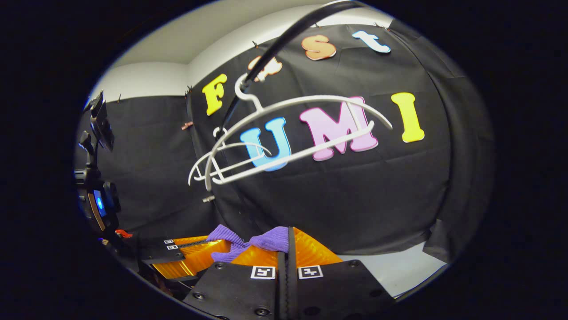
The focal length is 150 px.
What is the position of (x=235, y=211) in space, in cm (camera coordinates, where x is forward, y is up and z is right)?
(104.0, -43.8, -40.5)

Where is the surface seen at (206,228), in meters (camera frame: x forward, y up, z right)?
(1.090, -0.712, -0.766)

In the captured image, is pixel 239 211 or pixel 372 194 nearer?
pixel 372 194

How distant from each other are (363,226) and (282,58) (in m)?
1.340

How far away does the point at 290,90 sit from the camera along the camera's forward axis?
2.318ft

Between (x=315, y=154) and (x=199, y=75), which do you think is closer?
(x=315, y=154)

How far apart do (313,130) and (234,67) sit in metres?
0.778

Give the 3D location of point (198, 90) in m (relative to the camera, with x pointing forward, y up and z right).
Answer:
(0.886, 0.710, -0.746)

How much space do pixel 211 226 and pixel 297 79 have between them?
5.073 feet

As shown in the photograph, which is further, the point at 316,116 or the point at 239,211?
the point at 239,211

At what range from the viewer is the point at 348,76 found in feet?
1.916

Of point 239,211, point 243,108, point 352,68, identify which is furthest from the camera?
point 239,211

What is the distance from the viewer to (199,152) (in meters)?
1.041

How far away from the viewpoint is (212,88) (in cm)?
84.2

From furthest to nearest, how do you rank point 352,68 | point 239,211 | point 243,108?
point 239,211
point 243,108
point 352,68

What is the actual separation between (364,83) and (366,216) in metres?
0.888

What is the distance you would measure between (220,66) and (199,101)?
1.234 feet

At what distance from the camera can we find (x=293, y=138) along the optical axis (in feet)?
2.509

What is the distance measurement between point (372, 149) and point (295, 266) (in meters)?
0.739

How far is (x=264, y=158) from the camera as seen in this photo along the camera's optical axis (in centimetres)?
83.1

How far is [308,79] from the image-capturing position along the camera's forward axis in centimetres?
65.8

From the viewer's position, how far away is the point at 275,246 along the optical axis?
97mm

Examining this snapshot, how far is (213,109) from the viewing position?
0.881 m
